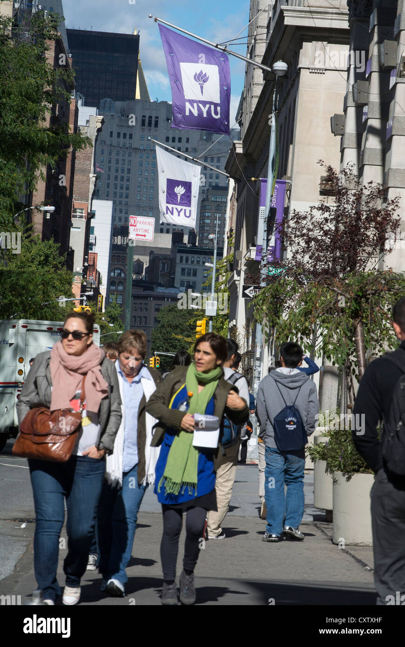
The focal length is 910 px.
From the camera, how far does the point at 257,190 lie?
4841 cm

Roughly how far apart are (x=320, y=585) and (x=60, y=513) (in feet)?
8.49

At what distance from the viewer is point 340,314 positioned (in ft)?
33.4

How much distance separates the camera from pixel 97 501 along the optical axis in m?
5.92

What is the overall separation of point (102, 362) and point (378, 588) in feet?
8.02

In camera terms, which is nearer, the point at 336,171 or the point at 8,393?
the point at 8,393

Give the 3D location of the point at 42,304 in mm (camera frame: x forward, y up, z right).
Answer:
(34312, 707, -5997)

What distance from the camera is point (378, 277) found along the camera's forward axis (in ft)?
33.4

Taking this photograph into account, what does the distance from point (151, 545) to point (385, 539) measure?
5.35 m

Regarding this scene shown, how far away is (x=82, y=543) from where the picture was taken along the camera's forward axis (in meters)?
5.86

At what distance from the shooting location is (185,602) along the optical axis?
607 centimetres

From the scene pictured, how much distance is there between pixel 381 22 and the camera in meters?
19.2

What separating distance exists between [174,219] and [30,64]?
1574 cm

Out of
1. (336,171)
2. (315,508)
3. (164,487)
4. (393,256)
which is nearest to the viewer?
(164,487)

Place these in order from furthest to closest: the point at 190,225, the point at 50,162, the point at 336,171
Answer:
the point at 190,225, the point at 336,171, the point at 50,162

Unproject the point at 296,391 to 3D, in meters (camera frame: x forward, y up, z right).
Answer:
(9.86, -0.73, 1.02)

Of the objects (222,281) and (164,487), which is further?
(222,281)

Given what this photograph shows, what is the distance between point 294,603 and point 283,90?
3144 cm

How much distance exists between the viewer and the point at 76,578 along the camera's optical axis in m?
5.83

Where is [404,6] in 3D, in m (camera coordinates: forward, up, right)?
(16.31, 5.65, 3.60)

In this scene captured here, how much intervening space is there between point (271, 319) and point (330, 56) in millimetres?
21301

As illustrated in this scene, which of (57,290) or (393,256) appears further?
(57,290)

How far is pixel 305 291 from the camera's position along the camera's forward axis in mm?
10445
